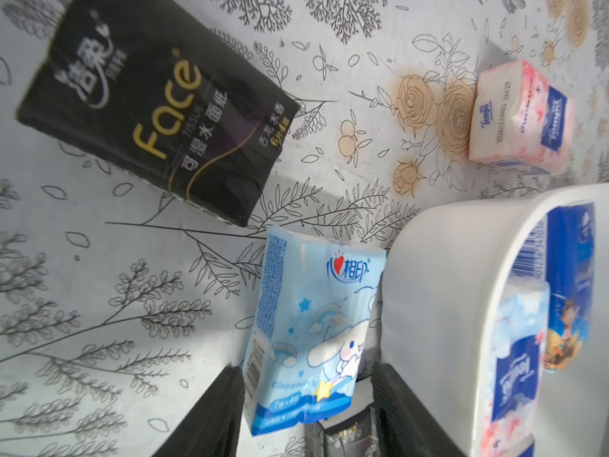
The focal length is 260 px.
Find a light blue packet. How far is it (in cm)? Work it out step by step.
Position in the image: (317, 324)
Opposite edges: (288, 428), (328, 241)
Apparent span = √((328 − 288)² + (428 − 241)²) = 191 px
Real span ≈ 7.1 cm
Depth = focal length × real span / apparent span = 260 × 7.1 / 191 = 9.7 cm
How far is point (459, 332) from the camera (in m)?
0.096
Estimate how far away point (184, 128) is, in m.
0.074
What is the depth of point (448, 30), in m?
0.148
